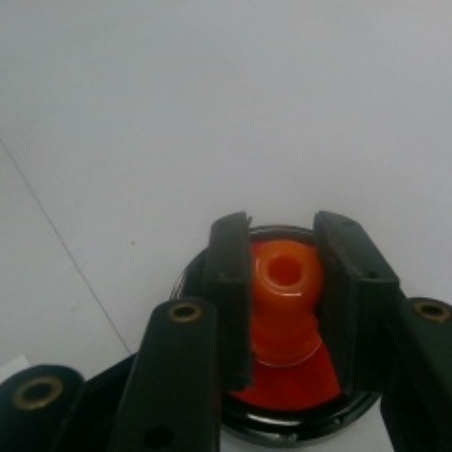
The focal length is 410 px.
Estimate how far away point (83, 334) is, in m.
0.133
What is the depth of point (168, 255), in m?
0.153
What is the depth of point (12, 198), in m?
0.172
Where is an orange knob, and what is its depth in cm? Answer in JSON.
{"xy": [287, 277], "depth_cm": 9.4}
